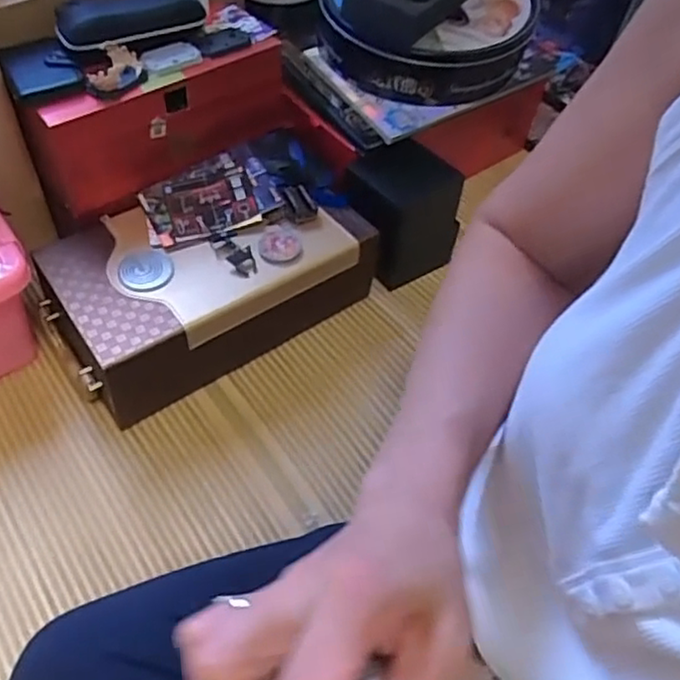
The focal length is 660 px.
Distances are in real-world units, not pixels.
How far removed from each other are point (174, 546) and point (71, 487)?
0.405 ft

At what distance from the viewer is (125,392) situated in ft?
2.146

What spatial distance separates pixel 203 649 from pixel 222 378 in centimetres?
53.9

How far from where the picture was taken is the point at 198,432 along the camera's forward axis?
2.292ft

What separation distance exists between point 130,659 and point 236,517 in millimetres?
211

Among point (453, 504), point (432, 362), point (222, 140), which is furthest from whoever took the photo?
point (222, 140)

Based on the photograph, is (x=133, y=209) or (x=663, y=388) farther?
(x=133, y=209)

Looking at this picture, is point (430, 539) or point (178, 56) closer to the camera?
point (430, 539)

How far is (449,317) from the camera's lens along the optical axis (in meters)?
0.394

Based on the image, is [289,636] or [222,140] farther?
[222,140]

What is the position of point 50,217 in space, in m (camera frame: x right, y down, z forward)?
(-0.353, -0.148, 0.753)

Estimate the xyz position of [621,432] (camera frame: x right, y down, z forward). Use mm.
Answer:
(107, 35, 280)

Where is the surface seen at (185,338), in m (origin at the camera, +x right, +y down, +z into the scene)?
(-0.158, -0.002, 0.652)

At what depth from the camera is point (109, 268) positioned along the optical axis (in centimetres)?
68.8

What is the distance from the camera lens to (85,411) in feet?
2.295

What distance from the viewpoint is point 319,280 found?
73.4 centimetres

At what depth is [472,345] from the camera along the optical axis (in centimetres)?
37.9

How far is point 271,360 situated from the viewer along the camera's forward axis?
77.0 centimetres

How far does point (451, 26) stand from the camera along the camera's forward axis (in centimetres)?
75.1

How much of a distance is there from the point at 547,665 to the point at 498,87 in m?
0.651

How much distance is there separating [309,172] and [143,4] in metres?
0.264

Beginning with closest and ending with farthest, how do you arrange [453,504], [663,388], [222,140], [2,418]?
1. [663,388]
2. [453,504]
3. [2,418]
4. [222,140]

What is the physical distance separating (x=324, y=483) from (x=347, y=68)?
47.7 centimetres
